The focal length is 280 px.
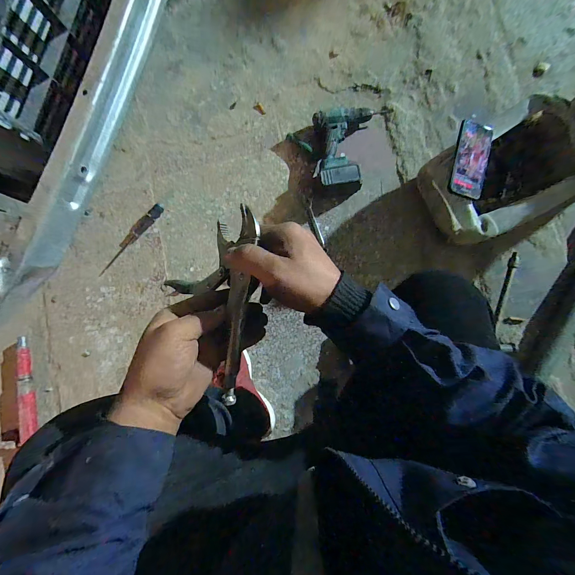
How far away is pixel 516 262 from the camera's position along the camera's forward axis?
0.70 m

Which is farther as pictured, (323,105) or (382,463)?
(323,105)

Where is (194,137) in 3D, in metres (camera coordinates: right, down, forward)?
(-0.275, -0.444, 0.839)

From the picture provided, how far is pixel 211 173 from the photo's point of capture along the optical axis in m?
0.82

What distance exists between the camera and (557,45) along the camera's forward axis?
0.82m

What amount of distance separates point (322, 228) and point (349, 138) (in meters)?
0.27

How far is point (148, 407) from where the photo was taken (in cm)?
25.2

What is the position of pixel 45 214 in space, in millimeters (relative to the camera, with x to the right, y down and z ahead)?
(-328, -100, 385)

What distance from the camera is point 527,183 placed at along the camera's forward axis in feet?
2.32

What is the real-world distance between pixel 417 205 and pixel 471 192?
0.496 feet

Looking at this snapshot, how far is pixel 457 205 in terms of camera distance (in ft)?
2.09

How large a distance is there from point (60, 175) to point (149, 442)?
377mm

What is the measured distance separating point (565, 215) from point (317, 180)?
2.191 feet

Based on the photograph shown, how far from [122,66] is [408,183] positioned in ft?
2.21

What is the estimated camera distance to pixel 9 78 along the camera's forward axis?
40.8cm

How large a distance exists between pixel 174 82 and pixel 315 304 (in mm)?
920

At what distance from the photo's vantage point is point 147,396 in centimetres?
25.1

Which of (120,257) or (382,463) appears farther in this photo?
(120,257)

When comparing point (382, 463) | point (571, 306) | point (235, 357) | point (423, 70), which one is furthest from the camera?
point (423, 70)

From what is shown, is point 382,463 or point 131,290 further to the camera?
point 131,290

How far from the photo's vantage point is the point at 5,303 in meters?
0.85

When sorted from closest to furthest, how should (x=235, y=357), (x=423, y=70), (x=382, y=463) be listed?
(x=382, y=463)
(x=235, y=357)
(x=423, y=70)

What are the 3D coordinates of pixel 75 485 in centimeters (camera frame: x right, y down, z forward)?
(-16.8, 15.6, 22.3)
